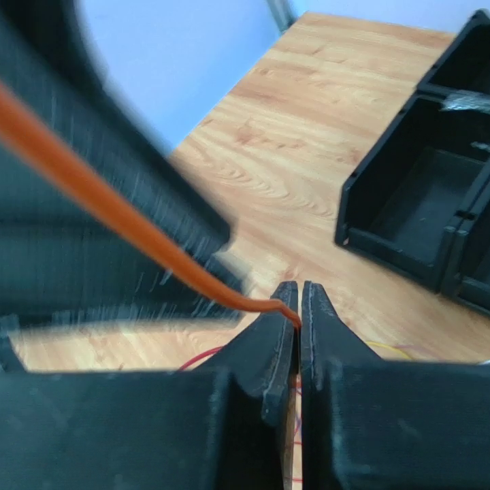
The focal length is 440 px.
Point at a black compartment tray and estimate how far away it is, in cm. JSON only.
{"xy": [416, 181], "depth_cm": 50.0}
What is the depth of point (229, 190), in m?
0.60
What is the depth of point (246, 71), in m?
0.79
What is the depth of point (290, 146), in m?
0.60
